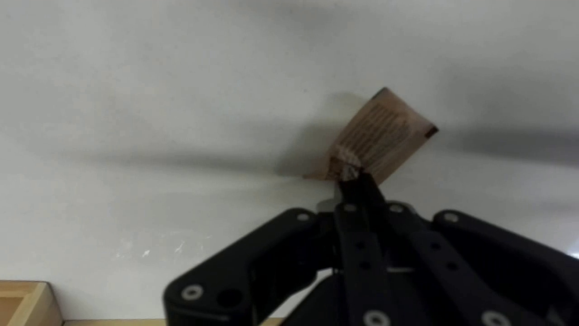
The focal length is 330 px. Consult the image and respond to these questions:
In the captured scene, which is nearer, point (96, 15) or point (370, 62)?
point (96, 15)

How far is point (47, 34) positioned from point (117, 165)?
0.193 feet

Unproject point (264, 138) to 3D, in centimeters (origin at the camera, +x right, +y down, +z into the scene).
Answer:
(-1.3, -1.2, 15.3)

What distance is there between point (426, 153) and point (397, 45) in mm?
60

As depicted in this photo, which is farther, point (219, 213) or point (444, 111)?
point (219, 213)

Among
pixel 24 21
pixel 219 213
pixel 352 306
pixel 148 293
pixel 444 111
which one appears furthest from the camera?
pixel 148 293

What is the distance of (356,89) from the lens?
14.4cm

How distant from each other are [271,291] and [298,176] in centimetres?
6.8

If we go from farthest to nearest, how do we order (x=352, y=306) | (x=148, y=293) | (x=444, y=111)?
1. (x=148, y=293)
2. (x=444, y=111)
3. (x=352, y=306)

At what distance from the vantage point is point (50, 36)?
11.9 centimetres

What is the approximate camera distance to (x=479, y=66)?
0.472 feet

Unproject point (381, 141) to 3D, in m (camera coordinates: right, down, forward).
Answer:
(0.042, -0.011, 0.157)

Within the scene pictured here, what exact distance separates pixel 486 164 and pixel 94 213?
0.206 metres

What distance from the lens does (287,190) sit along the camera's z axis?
173 mm

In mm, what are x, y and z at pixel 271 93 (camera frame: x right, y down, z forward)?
(-9, -30, 141)

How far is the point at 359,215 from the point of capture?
0.416ft

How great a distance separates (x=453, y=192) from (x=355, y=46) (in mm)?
106

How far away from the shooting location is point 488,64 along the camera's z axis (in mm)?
144

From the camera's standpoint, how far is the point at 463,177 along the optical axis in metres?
0.181

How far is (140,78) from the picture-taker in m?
0.131

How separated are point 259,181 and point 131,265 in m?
0.096

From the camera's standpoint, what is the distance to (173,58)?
128mm

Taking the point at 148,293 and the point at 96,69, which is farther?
the point at 148,293
